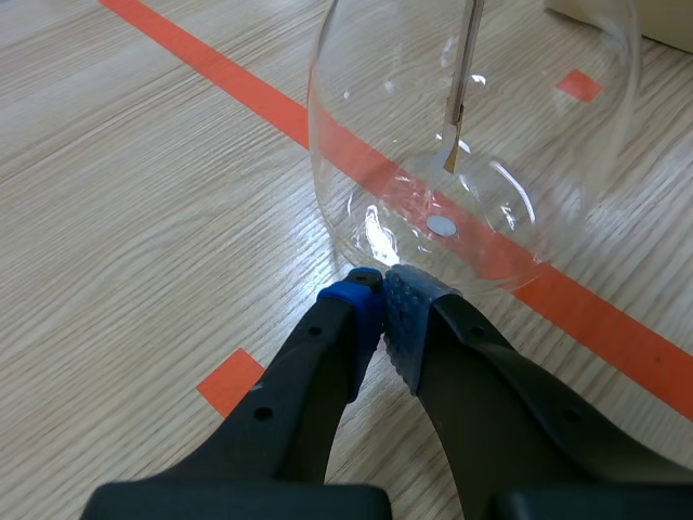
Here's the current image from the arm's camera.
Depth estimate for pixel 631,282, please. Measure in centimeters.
The camera is 15.1 centimeters from pixel 631,282.
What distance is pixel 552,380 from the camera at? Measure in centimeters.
Somewhere near 7.3 centimeters.
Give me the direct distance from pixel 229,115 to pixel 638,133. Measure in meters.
Approximately 0.199 meters.
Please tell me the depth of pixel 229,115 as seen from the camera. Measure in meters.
Maybe 0.224 meters.
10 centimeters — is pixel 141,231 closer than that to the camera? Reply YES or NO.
NO
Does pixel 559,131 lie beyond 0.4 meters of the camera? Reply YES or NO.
NO
